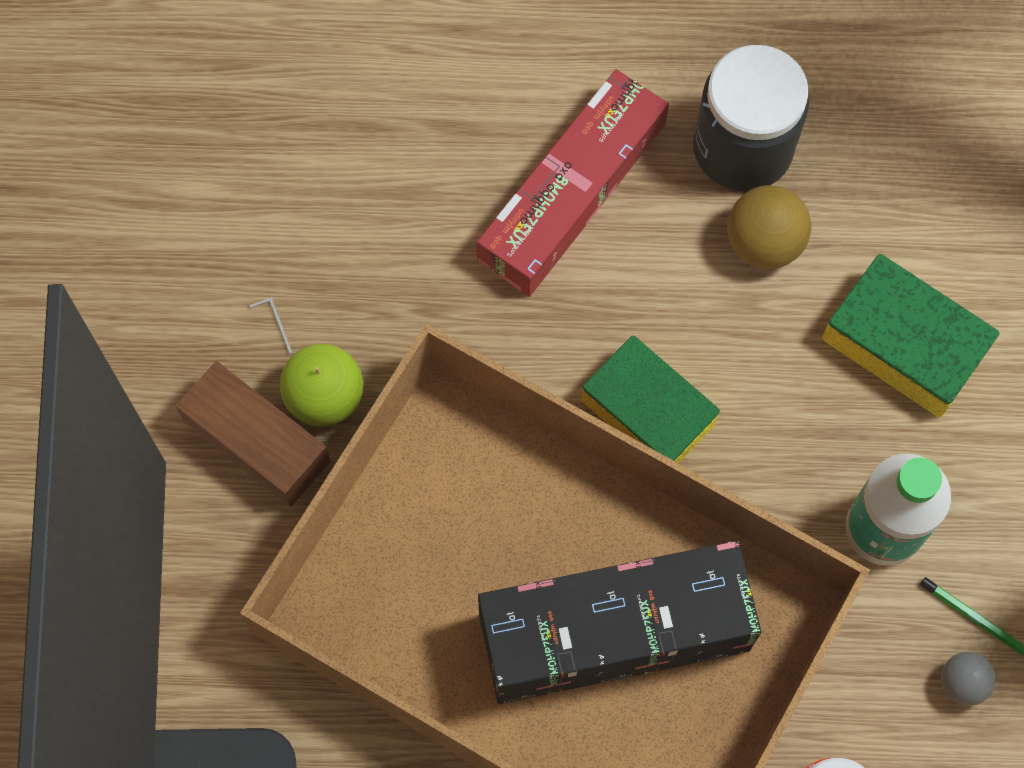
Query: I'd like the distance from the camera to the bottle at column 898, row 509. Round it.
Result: 1.4 m
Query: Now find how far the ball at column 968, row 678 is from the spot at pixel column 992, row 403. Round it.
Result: 0.2 m
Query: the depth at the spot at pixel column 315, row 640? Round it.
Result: 1.5 m
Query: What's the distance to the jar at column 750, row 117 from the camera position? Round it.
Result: 1.5 m
